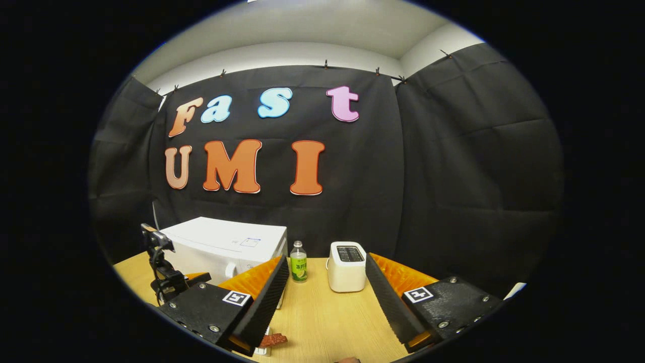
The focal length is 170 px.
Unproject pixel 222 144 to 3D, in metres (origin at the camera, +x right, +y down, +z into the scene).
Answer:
(-0.569, -0.257, 0.748)

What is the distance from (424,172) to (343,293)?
0.753m

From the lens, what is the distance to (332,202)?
0.819m

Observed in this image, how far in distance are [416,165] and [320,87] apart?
76.3 cm

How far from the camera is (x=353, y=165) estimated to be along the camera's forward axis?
822 millimetres

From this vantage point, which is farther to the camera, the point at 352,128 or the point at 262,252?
the point at 352,128

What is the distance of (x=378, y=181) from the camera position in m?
0.833

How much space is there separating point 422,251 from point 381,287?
31.26 inches

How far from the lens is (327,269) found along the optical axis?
1.945ft

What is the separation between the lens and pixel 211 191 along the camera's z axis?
0.759m

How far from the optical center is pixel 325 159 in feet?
2.670

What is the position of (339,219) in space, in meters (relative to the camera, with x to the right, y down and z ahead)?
(0.083, 0.205, 0.826)

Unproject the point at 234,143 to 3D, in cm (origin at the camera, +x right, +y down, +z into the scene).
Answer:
(-49.5, -25.8, 75.7)

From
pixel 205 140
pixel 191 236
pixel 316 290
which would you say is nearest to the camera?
pixel 191 236

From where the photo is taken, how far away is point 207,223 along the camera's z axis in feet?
1.690

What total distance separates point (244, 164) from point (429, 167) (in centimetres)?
97.1

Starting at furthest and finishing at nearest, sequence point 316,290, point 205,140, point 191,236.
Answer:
point 205,140, point 316,290, point 191,236

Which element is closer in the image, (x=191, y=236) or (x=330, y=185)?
(x=191, y=236)

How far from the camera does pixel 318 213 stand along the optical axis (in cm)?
81.3

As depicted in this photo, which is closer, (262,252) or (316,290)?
(262,252)

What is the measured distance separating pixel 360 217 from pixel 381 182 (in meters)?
0.241

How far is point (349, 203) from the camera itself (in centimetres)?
82.8

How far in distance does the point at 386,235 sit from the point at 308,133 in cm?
77.3
